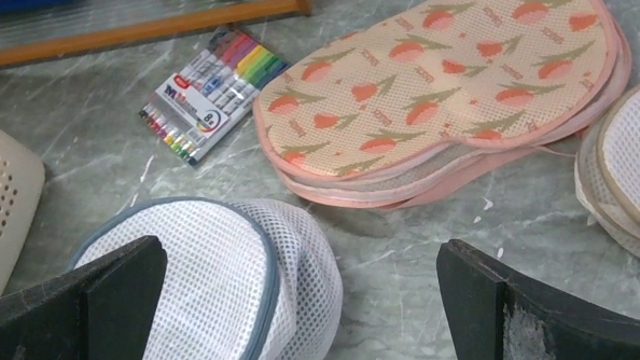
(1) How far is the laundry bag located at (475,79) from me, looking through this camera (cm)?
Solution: Close to 39.6 cm.
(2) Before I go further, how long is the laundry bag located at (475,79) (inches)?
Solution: Maybe 12.4 in.
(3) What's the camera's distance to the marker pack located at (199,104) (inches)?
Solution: Maybe 18.5 in.
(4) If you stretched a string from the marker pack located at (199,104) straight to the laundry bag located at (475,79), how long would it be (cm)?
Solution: They're about 26.3 cm apart.
